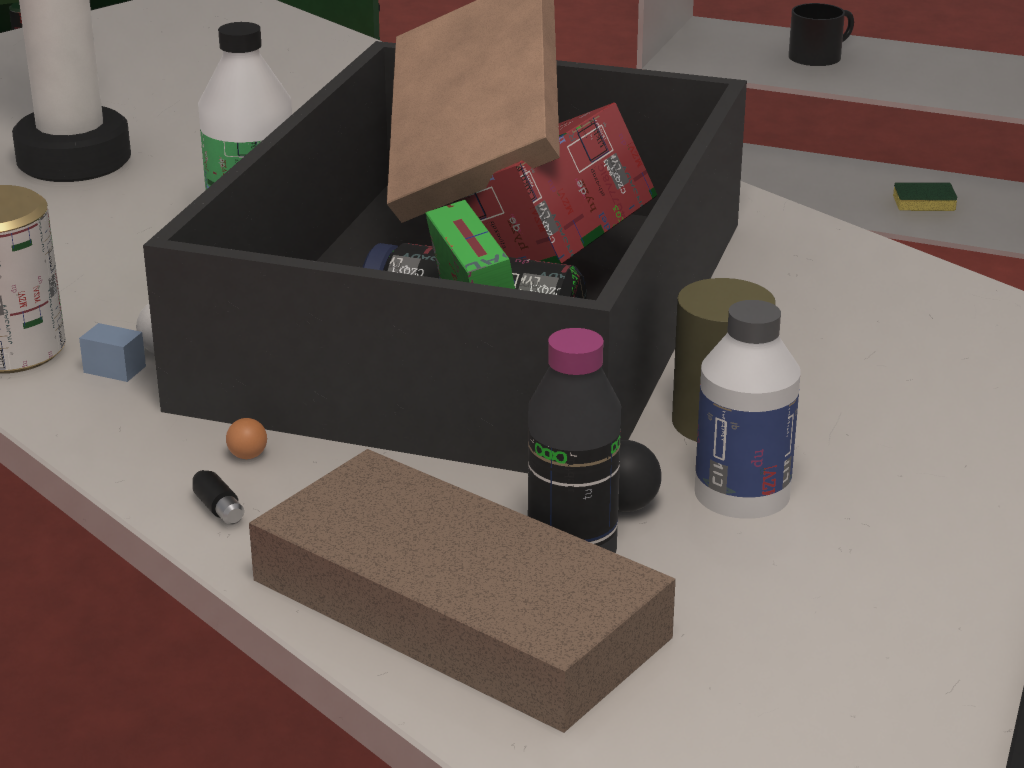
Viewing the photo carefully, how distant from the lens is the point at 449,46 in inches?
54.34

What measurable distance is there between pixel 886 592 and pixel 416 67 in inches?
21.84

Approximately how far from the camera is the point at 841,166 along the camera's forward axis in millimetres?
3160

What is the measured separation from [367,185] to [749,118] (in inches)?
77.64

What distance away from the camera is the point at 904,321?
52.84 inches

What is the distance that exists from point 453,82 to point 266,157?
14.7cm

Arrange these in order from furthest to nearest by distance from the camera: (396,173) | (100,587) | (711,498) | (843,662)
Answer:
(100,587)
(396,173)
(711,498)
(843,662)

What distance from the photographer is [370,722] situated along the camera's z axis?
97.2cm

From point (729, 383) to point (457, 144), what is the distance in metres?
0.317

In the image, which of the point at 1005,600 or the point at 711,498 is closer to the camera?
the point at 1005,600

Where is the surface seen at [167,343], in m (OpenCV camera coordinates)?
(-0.220, -0.026, 1.204)

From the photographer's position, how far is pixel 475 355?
3.730 feet

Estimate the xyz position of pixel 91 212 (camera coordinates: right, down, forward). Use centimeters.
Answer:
(-33.6, -13.7, 150.8)

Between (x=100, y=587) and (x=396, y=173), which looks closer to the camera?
(x=396, y=173)

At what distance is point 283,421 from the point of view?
3.953ft

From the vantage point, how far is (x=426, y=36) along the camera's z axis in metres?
1.404

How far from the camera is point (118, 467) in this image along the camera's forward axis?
1.173m
